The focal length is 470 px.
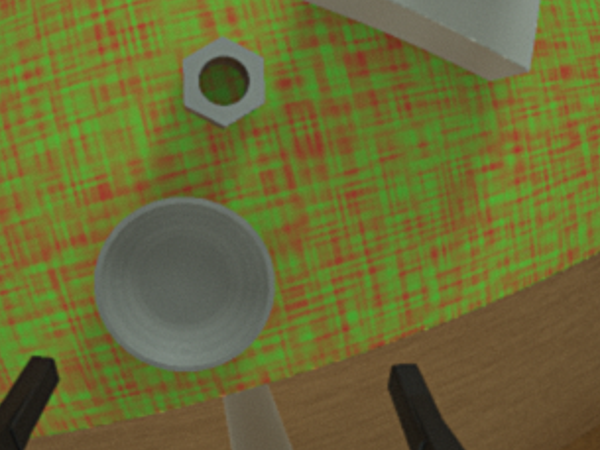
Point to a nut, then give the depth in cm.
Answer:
[231, 59], 21.7 cm

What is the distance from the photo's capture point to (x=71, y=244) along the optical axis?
224 millimetres

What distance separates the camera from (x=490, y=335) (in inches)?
55.25

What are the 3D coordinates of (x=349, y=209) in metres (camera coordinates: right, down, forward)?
(0.027, -0.009, 0.257)

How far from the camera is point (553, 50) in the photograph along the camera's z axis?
0.913 ft

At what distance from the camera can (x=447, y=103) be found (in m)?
0.263

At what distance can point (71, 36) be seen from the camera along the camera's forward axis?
209 mm

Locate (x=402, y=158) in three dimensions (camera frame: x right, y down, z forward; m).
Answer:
(0.059, -0.038, 0.260)

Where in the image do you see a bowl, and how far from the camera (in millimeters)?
[183, 283], 237 millimeters

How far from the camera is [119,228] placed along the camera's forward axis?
212 mm

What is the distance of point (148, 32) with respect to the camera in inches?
8.60

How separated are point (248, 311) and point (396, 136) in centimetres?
12.6

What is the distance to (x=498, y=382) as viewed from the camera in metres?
1.444
